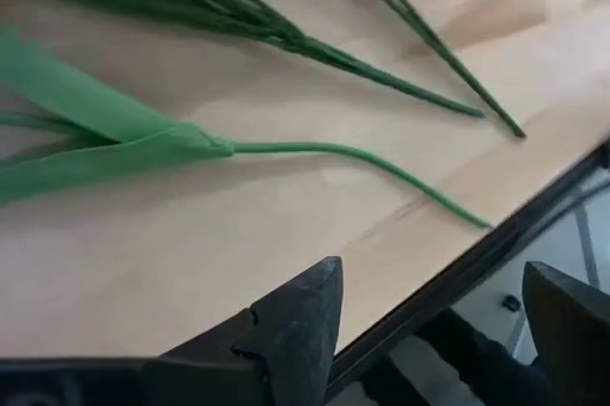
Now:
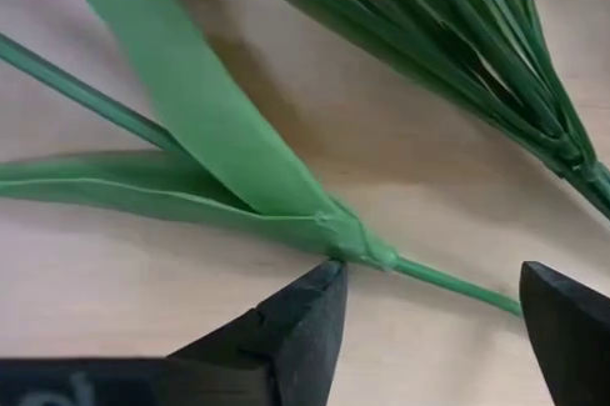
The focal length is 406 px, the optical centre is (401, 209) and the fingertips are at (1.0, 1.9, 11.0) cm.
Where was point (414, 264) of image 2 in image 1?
[245, 144]
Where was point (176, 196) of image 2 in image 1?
[64, 154]
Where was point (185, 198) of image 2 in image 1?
[70, 153]
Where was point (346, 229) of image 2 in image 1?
[191, 133]
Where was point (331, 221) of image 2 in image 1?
[178, 130]
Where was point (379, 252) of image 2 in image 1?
[220, 144]
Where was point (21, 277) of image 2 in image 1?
out of view
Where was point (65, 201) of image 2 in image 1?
out of view
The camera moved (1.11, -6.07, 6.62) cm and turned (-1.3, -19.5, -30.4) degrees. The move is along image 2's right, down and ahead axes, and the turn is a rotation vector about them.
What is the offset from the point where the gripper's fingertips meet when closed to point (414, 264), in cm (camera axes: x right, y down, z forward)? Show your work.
In image 1: (245, 144)
Lens distortion: small
With the camera's turn undone = (245, 144) rotated by (1.3, 19.5, 30.4) degrees = (437, 106)
Shift in y = 106 - 264 = -158 px
Pixels from centre = 106 - 209 = -103 px
Depth = (focal length × move down - pixels from centre × move ahead) / shift = (406 × (-6.07) - (-103) × 6.62) / (-158) = (-2464.42 - (-681.86)) / (-158) = -1782.56 / (-158) = 11.3 cm
Right of the camera = (x - centre x) × depth / focal length = (414 - 401) × 11.3 / 406 = 0.4 cm
Down from the camera = (y - centre y) × depth / focal length = (264 - 209) × 11.3 / 406 = 1.5 cm
Offset = (right, down, depth) - fingertips = (0.4, 1.5, 11.3) - (1.0, 1.9, 11.0) = (-0.6, -0.4, 0.3) cm
Between the fingers? yes
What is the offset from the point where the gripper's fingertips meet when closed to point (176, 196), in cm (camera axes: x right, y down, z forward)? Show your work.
In image 1: (64, 154)
Lens distortion: small
With the camera's turn undone = (64, 154) rotated by (1.3, 19.5, 30.4) degrees = (305, 50)
Shift in y = 50 - 196 = -146 px
Pixels from centre = 50 - 209 = -159 px
Depth = (focal length × move down - pixels from centre × move ahead) / shift = (406 × (-6.07) - (-159) × 6.62) / (-146) = (-2464.42 - (-1052.58)) / (-146) = -1411.84 / (-146) = 9.7 cm
Right of the camera = (x - centre x) × depth / focal length = (176 - 401) × 9.7 / 406 = -5.4 cm
Down from the camera = (y - centre y) × depth / focal length = (196 - 209) × 9.7 / 406 = -0.3 cm
Offset = (right, down, depth) - fingertips = (-5.4, -0.3, 9.7) - (1.0, 1.9, 11.0) = (-6.4, -2.2, -1.3) cm
Between the fingers? no
